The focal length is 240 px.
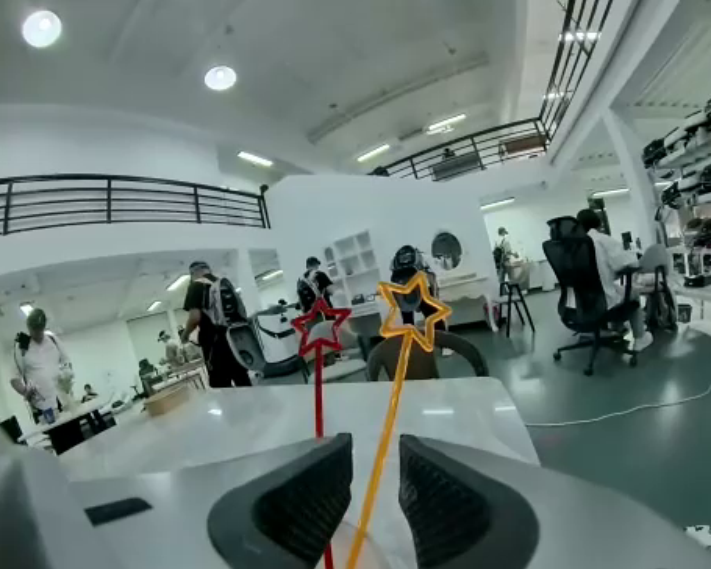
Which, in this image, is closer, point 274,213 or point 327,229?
point 327,229

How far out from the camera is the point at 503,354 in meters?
2.115

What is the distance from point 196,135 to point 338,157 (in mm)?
4830

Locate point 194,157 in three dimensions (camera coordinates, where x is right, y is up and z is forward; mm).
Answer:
(-3268, 2669, 4186)

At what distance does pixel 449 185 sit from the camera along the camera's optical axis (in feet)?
11.049

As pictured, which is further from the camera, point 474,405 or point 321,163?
point 321,163

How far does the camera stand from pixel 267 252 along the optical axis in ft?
16.406

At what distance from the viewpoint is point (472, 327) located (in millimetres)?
3372

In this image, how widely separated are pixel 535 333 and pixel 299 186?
4642 mm

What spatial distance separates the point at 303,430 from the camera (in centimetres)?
36.1

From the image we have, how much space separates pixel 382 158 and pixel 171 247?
739.7 cm

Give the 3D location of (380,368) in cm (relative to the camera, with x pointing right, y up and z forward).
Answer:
(11.5, -39.0, 104.8)

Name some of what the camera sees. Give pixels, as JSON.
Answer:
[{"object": "orange star stick", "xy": [394, 390]}]

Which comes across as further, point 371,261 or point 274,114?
point 274,114

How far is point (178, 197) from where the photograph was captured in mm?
3722

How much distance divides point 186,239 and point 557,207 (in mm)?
7442

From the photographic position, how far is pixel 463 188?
326.8cm

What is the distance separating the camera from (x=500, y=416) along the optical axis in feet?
0.830
